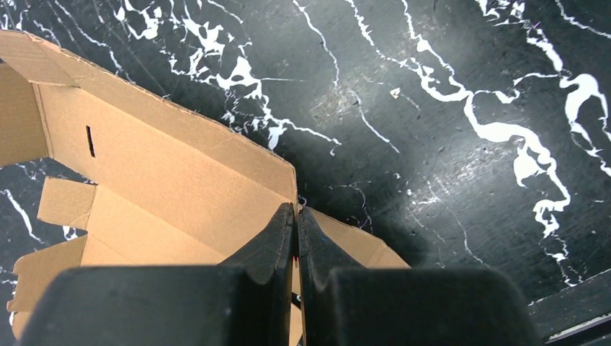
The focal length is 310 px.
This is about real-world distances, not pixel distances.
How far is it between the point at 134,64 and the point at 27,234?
8.21 inches

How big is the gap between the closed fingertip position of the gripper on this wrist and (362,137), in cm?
8.7

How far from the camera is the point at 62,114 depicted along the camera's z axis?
0.238m

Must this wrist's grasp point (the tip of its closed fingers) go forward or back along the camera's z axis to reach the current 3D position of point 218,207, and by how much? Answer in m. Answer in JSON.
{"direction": "forward", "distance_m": 0.064}

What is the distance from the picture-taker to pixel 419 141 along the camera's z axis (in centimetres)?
20.1

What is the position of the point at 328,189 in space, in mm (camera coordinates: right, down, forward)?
(20, 9, 221)

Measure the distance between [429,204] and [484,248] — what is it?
45mm

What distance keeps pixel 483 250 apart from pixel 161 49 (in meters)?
0.272

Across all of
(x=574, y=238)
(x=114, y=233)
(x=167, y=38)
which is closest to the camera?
(x=574, y=238)

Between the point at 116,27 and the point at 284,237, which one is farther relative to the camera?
the point at 116,27

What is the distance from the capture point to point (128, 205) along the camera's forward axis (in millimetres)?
255

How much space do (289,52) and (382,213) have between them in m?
0.127

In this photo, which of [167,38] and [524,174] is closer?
[524,174]

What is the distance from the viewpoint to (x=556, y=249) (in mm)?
191

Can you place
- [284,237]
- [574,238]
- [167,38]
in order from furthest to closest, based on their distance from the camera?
[167,38]
[574,238]
[284,237]

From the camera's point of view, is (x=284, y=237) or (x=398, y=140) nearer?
(x=284, y=237)

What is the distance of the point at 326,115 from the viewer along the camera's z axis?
0.214 metres

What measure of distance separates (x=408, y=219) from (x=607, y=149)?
0.117m

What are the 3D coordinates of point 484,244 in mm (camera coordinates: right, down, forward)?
(120, 44, 200)

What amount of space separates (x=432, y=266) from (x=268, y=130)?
0.148 metres

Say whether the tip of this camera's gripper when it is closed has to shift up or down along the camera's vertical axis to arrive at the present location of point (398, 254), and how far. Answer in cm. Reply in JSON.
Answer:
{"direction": "down", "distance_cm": 3.7}

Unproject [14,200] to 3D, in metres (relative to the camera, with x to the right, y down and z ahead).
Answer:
(-0.278, 0.023, 0.300)

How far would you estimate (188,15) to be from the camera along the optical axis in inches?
8.97

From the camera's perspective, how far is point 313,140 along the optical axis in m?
0.218

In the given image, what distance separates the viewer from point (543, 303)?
0.198 metres

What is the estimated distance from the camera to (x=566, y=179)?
0.184 metres

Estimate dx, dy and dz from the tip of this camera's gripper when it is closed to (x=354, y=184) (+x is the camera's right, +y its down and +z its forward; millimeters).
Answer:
(40, -12, 66)
